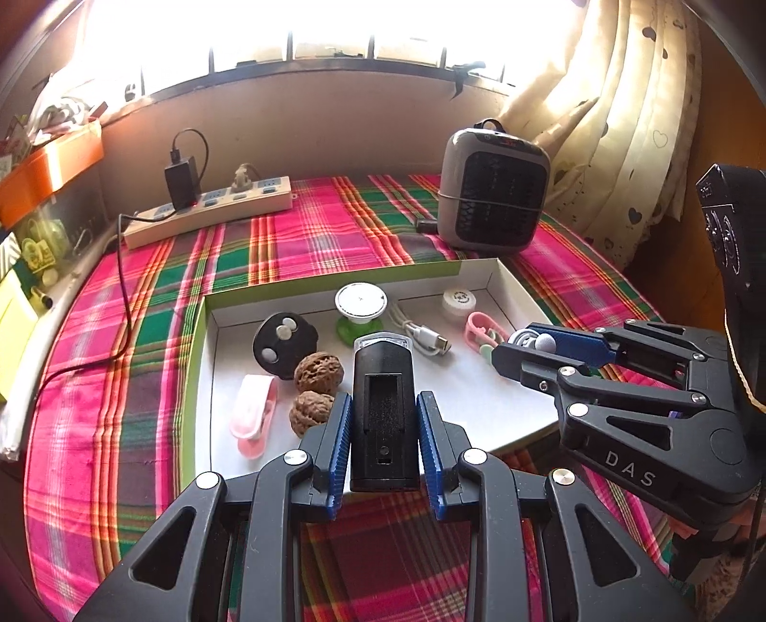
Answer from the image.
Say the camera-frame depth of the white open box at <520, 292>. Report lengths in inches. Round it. 9 in
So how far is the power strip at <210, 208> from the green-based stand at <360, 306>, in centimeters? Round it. 28 cm
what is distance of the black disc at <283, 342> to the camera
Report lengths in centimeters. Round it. 18 cm
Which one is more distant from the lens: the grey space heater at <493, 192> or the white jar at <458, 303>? the grey space heater
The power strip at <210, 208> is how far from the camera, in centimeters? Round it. 31 cm
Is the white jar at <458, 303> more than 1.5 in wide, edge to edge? nope
